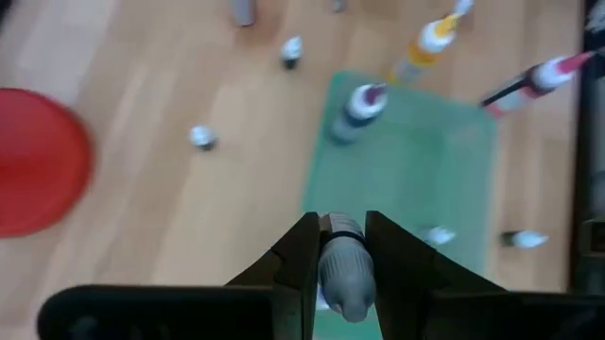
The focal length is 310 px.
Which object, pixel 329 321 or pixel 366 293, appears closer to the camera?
pixel 366 293

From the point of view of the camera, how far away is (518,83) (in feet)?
1.146

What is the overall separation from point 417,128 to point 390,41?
12.8cm

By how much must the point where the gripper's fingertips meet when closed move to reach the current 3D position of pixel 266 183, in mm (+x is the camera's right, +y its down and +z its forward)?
(-54, -7, 237)

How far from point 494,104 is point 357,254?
1.289 feet

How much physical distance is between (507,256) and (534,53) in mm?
308

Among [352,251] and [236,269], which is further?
[236,269]

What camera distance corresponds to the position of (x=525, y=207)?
39.7 centimetres

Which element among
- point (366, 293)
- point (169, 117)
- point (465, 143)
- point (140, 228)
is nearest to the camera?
point (366, 293)

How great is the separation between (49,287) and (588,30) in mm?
786

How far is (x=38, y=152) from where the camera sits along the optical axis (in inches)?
11.31

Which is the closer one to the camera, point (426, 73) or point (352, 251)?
point (352, 251)

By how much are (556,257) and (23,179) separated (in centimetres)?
60.2

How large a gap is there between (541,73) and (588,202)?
20.6cm

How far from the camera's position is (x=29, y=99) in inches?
11.66

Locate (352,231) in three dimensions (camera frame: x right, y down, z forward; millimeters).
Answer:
(14, 18, 93)

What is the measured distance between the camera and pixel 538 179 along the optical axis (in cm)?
40.8

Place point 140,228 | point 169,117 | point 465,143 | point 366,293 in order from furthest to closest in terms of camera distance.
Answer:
point 465,143
point 169,117
point 140,228
point 366,293

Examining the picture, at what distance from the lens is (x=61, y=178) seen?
0.942 ft

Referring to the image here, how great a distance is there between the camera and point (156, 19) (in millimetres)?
365

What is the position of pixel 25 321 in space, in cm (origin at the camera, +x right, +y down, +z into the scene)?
(-25.8, 13.7, 28.1)

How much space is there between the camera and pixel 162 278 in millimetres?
308

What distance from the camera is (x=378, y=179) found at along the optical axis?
37.1 cm

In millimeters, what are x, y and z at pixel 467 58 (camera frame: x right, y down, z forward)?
(230, -164, 430)

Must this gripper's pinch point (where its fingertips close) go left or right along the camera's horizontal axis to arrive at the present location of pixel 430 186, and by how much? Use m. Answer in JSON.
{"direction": "right", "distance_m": 0.146}

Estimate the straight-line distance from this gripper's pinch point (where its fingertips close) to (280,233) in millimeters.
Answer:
237

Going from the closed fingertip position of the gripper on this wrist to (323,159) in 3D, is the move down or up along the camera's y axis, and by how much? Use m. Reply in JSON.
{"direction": "up", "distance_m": 0.036}
